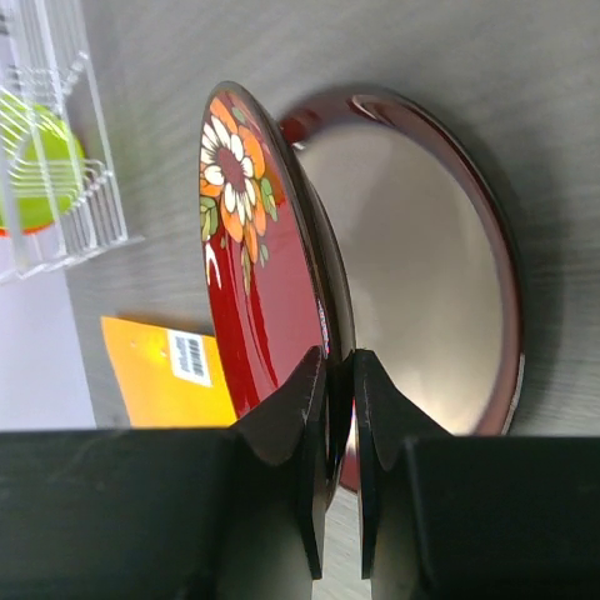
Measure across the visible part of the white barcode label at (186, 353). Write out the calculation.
Actual size ≈ 4.1 cm
Opposite edges: (182, 332), (192, 381)
Size in pixels = √((192 - 182)² + (381 - 332)²) = 50 px
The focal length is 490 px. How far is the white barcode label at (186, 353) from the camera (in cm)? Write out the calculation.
Distance from the camera = focal length · actual size / size in pixels = 490 · 4.1 / 50 = 40.2 cm
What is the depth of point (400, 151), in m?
0.219
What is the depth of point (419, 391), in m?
0.230
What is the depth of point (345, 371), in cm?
13.3
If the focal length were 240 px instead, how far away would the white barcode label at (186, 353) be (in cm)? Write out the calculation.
Distance from the camera = focal length · actual size / size in pixels = 240 · 4.1 / 50 = 19.7 cm
